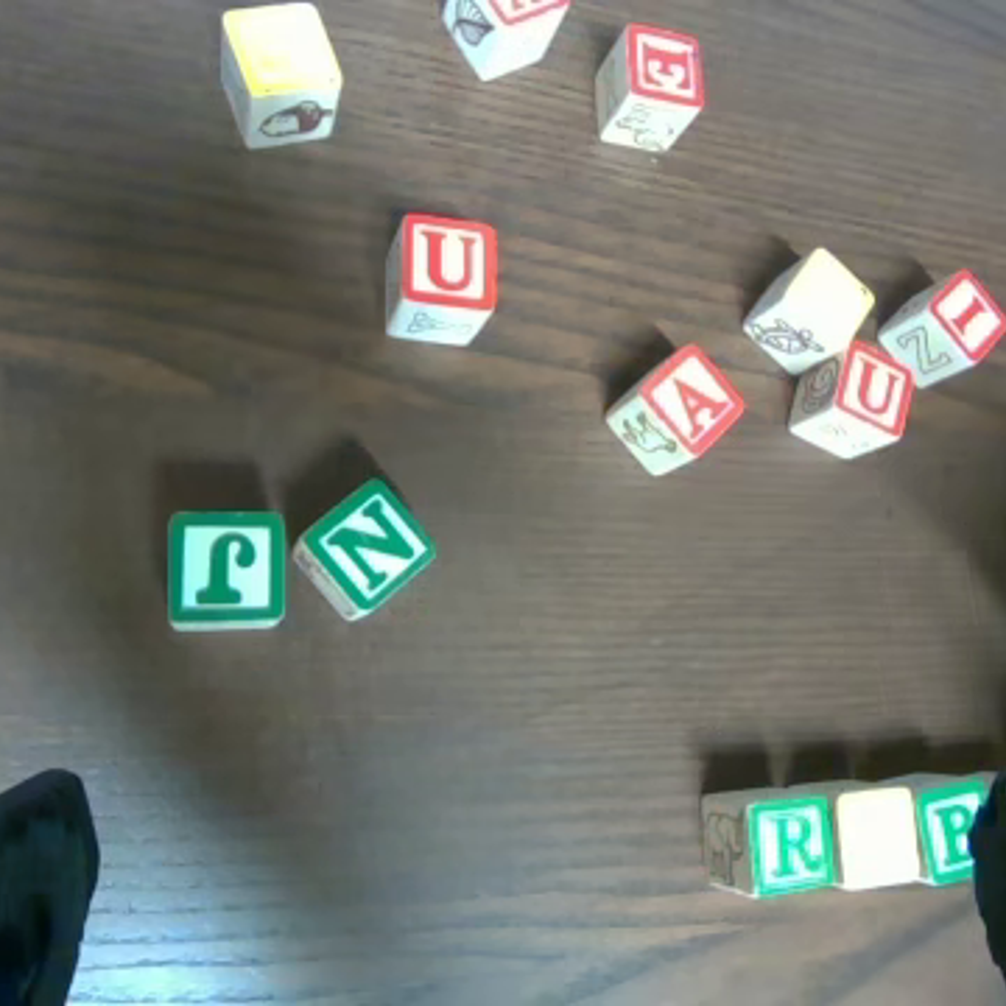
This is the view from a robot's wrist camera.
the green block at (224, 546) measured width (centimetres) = 3
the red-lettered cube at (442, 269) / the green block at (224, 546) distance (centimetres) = 11
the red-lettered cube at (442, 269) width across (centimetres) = 3
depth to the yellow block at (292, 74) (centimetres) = 28
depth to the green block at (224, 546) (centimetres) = 25
